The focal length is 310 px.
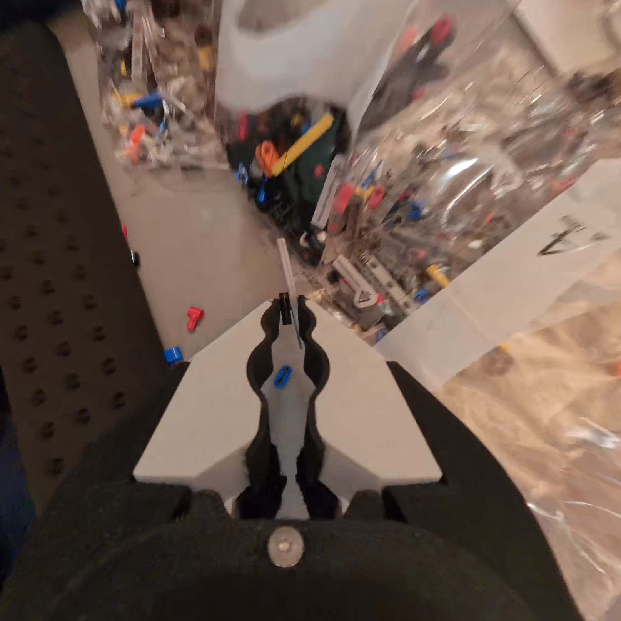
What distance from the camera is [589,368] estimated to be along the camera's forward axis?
196mm

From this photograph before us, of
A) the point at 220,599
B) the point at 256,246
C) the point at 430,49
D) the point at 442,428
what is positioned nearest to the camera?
the point at 220,599

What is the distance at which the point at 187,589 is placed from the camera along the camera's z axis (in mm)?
40

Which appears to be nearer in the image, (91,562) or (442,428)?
(91,562)

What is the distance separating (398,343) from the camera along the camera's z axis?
187 mm

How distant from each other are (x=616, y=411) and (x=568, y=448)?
0.118 feet

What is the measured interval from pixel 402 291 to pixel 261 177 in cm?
10.7

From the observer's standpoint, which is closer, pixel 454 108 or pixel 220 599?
pixel 220 599

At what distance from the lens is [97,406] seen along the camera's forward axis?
0.17 meters

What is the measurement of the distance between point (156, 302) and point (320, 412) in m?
0.17

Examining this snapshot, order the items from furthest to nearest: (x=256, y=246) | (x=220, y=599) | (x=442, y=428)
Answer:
(x=256, y=246) > (x=442, y=428) > (x=220, y=599)

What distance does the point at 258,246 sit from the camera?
8.58 inches

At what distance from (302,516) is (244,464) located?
14.4 centimetres

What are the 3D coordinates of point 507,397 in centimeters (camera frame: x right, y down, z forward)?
(11.8, 5.4, 19.3)

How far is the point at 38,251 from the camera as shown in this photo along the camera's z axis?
0.19 m

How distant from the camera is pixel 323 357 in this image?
0.319 feet

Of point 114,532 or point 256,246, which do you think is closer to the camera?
point 114,532

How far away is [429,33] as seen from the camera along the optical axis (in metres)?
0.13

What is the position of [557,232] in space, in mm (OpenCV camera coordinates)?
(134, -41, 183)

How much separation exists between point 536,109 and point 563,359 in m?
0.15

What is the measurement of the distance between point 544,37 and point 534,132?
10.8cm

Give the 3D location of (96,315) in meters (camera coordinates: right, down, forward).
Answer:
(-0.133, 0.004, 0.183)

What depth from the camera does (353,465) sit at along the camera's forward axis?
64 millimetres
